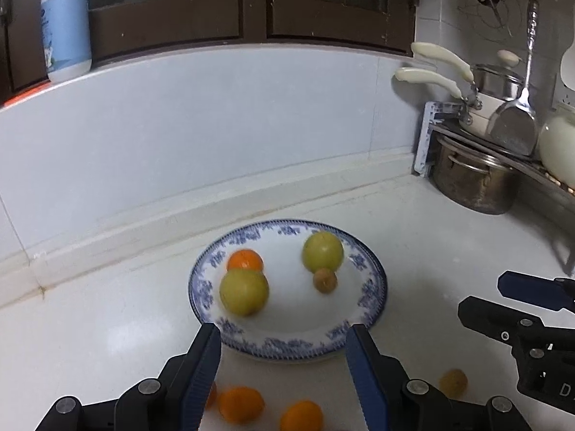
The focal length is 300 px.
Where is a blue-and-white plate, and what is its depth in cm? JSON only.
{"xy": [301, 324], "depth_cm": 28.6}
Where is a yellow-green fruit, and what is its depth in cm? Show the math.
Pixel: (244, 291)
Opposite edges: (219, 292), (268, 292)
Span in pixels = 268 - 219 = 49 px
True span ≈ 4.6 cm
Distance from the camera = focal length × true span / span in pixels = 300 × 4.6 / 49 = 28.2 cm
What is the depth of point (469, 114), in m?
0.420
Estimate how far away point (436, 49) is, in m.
0.348
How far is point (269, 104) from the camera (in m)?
0.366
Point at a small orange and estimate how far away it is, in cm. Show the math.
Pixel: (244, 258)
Opposite edges: (229, 259), (262, 260)
Span in pixels = √((262 - 229)² + (260 - 259)²) = 33 px
True span ≈ 3.6 cm
Distance from the camera = focal length × true span / span in pixels = 300 × 3.6 / 33 = 32.7 cm
